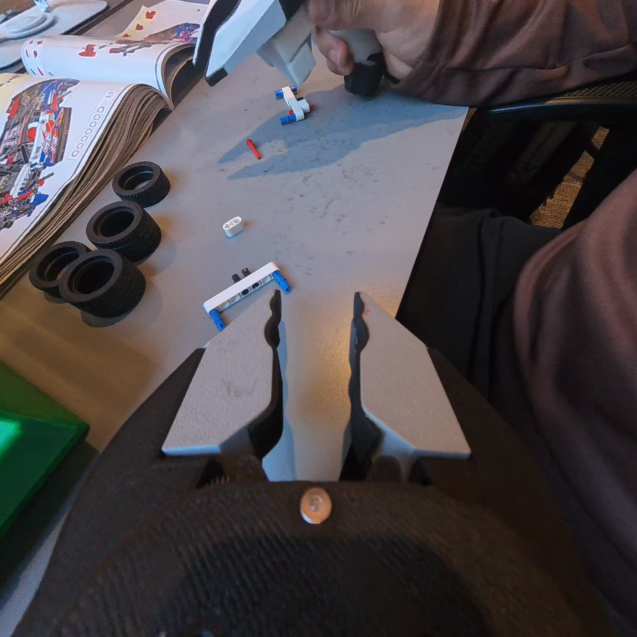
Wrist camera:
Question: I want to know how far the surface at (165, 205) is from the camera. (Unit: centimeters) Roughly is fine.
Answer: 23 centimeters.

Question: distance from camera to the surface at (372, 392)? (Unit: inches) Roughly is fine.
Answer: 3 inches.

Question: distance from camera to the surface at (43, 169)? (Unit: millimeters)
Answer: 235 millimeters.

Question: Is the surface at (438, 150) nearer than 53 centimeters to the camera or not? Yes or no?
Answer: Yes.

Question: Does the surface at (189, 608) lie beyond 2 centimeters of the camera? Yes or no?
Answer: Yes.

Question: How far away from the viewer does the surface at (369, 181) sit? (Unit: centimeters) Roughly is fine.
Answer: 22 centimeters.

